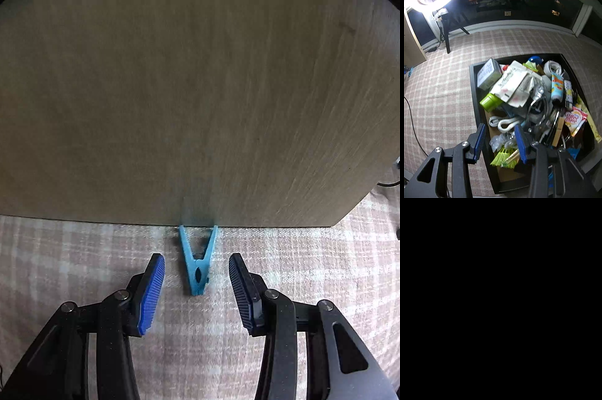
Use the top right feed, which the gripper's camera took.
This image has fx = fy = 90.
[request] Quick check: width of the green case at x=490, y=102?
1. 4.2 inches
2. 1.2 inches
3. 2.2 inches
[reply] 2
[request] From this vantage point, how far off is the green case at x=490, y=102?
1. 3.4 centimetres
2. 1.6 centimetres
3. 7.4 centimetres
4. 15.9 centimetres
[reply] 4
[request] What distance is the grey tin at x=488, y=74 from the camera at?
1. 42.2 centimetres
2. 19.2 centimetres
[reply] 2
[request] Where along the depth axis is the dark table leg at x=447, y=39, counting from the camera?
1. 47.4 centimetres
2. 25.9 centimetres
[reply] 2
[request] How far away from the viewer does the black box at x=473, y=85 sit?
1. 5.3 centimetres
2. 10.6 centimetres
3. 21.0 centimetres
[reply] 3
